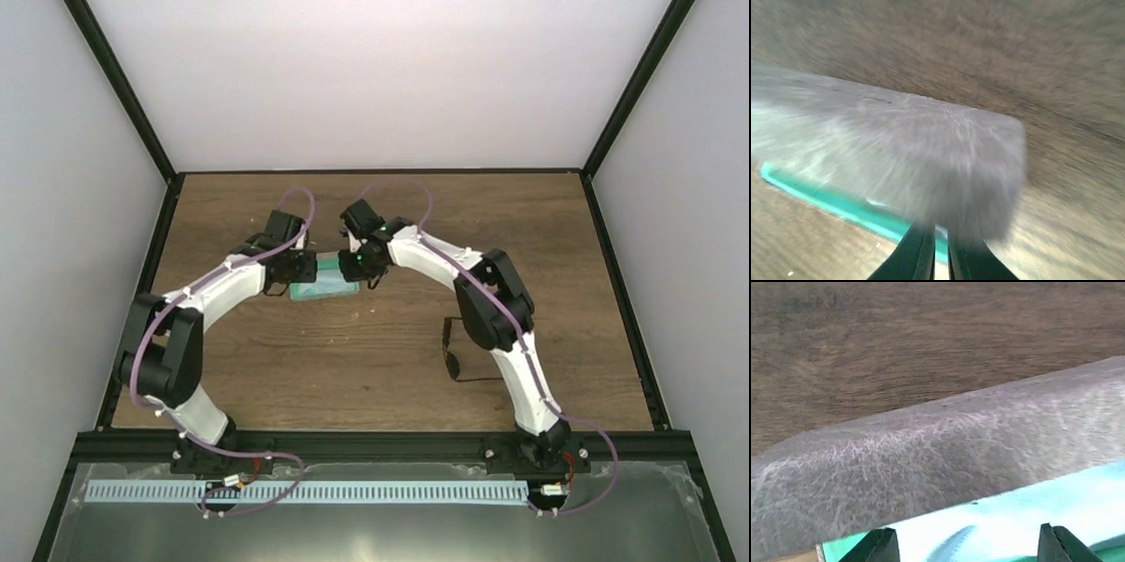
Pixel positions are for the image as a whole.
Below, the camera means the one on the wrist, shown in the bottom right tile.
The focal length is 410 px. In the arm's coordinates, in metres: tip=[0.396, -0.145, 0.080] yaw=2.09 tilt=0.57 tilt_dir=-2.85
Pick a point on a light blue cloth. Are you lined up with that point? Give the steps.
Light blue cloth: at (1066, 509)
Going straight down, the gripper lands at: (948, 513)
Error right in the image: about 0.048 m
Error up in the image: about 0.000 m
Image right, in the arm's axes = (cos(yaw), sin(yaw)) = (cos(2.09), sin(2.09)) = (-0.496, 0.868)
Image up, in the arm's axes = (-sin(yaw), cos(yaw)) = (-0.868, -0.496)
Move = error right * image right + error up * image up = 0.048 * (-0.496, 0.868) + 0.000 * (-0.868, -0.496) = (-0.024, 0.042) m
Target = tip + move = (0.396, -0.145) + (-0.024, 0.042) = (0.372, -0.103) m
Length of the move = sqrt((-0.024)^2 + 0.042^2) = 0.048 m
Lined up (within 0.02 m)? 0.048 >= 0.02, so no
